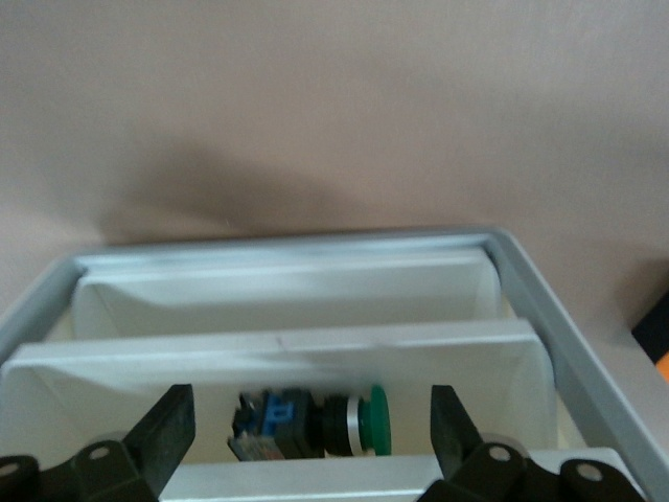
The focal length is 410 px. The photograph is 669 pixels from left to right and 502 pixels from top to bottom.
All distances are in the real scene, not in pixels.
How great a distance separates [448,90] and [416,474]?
0.178m

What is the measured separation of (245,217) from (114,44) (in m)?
0.111

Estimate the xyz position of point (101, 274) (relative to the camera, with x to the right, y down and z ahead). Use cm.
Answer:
(-14.7, 1.2, 25.1)

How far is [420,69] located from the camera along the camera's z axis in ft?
0.665

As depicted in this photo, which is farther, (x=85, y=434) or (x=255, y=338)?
(x=85, y=434)

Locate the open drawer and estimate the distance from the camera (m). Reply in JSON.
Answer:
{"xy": [294, 350], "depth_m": 0.189}

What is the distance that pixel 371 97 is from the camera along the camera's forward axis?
0.692ft

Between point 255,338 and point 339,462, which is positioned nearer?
point 339,462

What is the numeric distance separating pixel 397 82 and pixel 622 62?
0.111 m

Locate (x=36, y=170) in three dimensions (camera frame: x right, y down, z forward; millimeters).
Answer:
(-179, -50, 238)

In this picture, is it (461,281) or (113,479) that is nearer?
(113,479)

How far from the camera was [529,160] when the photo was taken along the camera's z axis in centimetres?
23.0

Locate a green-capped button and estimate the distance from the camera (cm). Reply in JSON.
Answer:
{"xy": [315, 424], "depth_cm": 20.3}

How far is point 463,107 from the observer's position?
21.3cm

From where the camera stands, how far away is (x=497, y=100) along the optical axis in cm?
21.1

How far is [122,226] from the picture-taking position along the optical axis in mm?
260

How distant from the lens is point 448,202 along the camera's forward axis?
24.7 centimetres

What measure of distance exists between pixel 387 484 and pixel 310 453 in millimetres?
70

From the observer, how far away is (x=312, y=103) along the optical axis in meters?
0.213
